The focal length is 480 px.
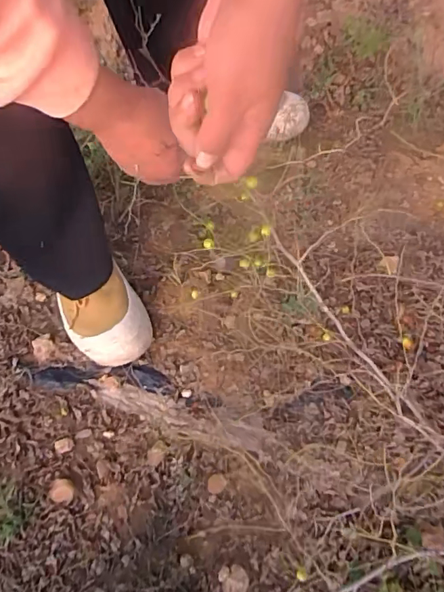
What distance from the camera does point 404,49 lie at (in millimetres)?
888

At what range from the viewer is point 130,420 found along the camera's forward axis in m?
0.635

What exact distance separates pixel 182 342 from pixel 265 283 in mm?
150

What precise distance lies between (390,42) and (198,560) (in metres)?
0.907

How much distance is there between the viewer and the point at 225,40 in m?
0.277

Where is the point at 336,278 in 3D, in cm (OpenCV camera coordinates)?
(16.7, -2.5, 70.7)

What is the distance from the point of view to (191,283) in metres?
0.719

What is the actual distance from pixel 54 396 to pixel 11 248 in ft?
0.692

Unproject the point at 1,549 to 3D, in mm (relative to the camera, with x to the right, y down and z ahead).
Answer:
(-275, 316, 584)

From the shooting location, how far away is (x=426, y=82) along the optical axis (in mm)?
882

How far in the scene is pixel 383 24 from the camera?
903 mm

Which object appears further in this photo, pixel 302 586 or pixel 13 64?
pixel 302 586

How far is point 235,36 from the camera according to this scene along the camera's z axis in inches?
10.72

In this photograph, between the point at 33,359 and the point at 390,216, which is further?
the point at 390,216

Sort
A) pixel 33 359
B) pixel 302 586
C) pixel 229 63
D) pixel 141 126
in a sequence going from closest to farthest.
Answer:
1. pixel 229 63
2. pixel 141 126
3. pixel 302 586
4. pixel 33 359

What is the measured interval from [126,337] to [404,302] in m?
0.390

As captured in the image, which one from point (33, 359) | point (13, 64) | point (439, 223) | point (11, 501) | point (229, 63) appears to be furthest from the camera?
point (439, 223)

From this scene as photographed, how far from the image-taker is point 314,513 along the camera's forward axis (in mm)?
557

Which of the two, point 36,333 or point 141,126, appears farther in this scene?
point 36,333

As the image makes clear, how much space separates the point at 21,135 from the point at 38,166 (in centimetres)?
4.0

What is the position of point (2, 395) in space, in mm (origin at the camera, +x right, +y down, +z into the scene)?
(-305, 138, 657)

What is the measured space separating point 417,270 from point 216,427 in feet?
1.207

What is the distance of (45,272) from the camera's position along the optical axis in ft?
2.065
